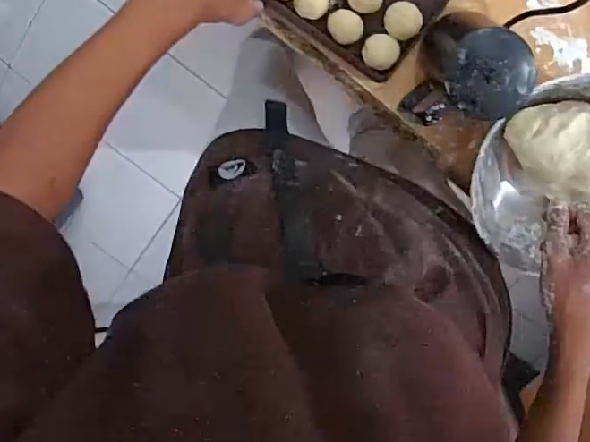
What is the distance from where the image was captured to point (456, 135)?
22.57 inches

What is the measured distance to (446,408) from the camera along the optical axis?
315 mm

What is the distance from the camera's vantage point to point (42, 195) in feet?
1.063

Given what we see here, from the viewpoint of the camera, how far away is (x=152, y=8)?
38.9 centimetres

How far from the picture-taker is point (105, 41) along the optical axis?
0.372m

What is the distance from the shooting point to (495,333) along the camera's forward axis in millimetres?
463
